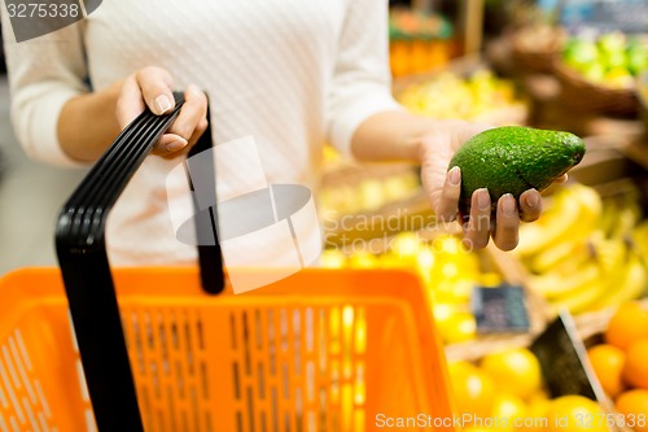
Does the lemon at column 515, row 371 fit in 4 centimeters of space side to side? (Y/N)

N

